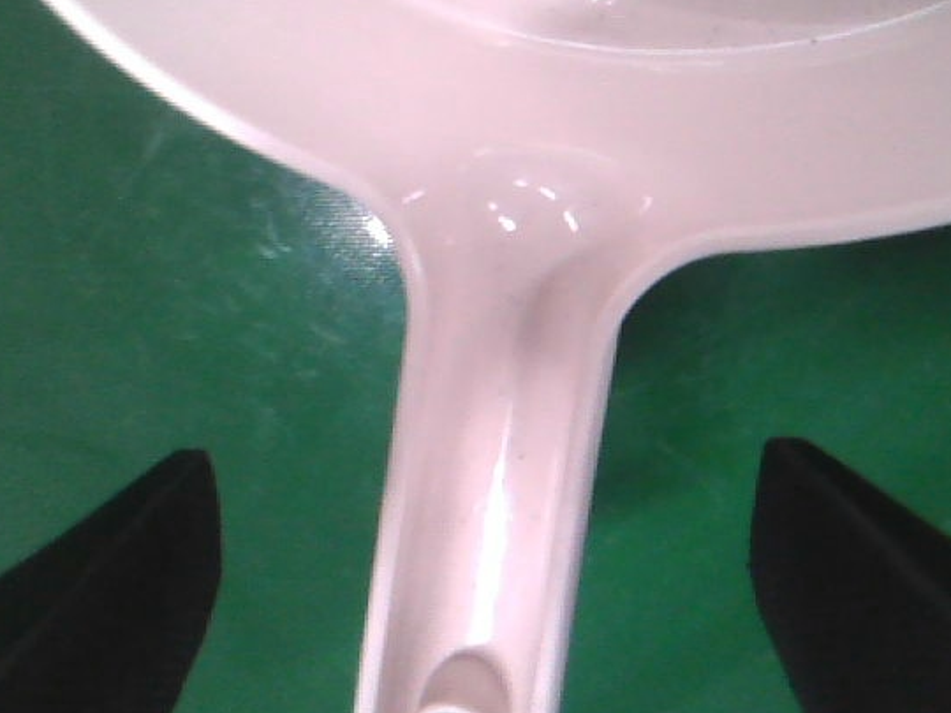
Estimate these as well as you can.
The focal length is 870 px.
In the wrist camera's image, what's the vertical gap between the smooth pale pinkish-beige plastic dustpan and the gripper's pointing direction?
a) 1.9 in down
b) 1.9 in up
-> b
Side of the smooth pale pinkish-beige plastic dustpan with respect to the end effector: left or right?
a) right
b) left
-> a
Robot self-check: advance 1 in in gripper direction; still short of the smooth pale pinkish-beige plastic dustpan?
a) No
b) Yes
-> b
